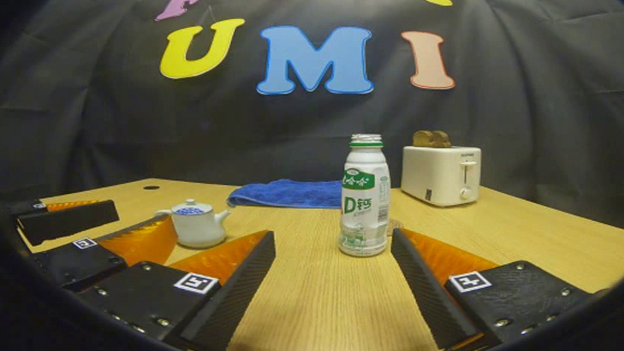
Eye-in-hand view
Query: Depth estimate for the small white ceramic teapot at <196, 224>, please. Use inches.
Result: 10.8 in
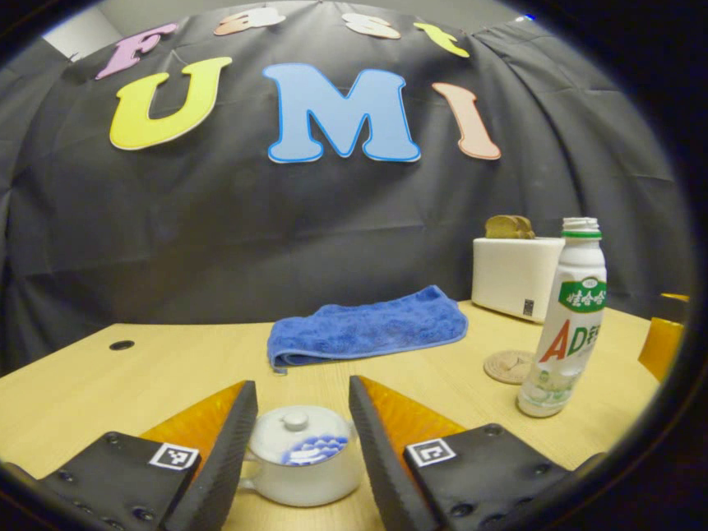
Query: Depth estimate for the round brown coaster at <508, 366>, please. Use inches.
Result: 11.2 in
